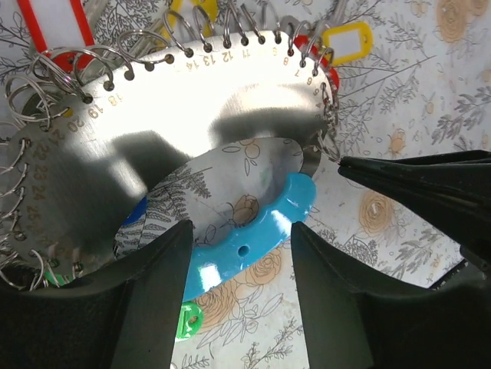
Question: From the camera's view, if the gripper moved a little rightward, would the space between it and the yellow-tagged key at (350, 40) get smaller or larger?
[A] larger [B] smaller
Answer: [B] smaller

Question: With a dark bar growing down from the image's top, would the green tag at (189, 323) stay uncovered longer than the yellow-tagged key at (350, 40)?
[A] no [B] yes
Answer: [B] yes

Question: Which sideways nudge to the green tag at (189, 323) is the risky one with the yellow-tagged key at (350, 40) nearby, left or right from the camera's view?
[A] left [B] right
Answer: [B] right

